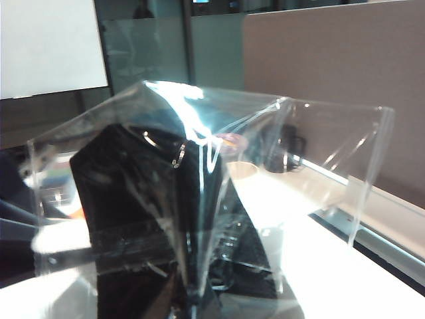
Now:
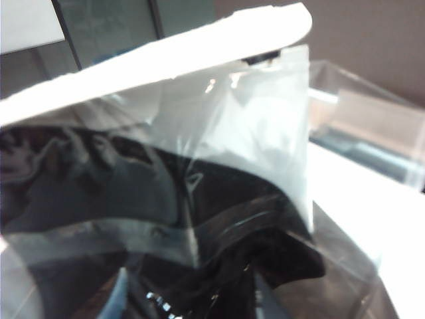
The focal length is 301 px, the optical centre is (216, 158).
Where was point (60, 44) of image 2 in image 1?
[102, 88]
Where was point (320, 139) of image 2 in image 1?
[327, 219]
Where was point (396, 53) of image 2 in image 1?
[403, 152]
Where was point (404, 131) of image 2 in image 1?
[407, 225]
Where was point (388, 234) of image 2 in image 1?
out of view
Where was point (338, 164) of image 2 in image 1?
[341, 248]
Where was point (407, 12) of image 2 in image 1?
[413, 120]
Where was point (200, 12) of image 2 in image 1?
[232, 71]
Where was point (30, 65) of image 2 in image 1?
[71, 101]
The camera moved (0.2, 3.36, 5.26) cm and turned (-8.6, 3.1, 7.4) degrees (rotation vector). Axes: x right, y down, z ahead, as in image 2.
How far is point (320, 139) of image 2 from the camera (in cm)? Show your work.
In image 1: (327, 219)
Lens distortion: small
Corrected for the turn = (327, 219) rotated by (8.6, -3.1, -7.4) degrees = (311, 159)
Disparity in y = 159 - 139 = 20 px
Pixels from centre = 159 - 158 = 1 px
Depth = (focal length × move down - pixels from centre × move ahead) / disparity = (301 × 3.36 - 1 × 5.26) / 20 = (1011.36 - 5.26) / 20 = 1006.1 / 20 = 50.3 cm
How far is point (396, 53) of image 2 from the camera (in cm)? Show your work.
In image 1: (403, 152)
Lens distortion: small
Corrected for the turn = (403, 152) rotated by (8.6, -3.1, -7.4) degrees = (379, 84)
Disparity in y = 84 - 53 = 31 px
Pixels from centre = 84 - 158 = -74 px
Depth = (focal length × move down - pixels from centre × move ahead) / disparity = (301 × 3.36 - (-74) × 5.26) / 31 = (1011.36 - (-389.24)) / 31 = 1400.6 / 31 = 45.2 cm
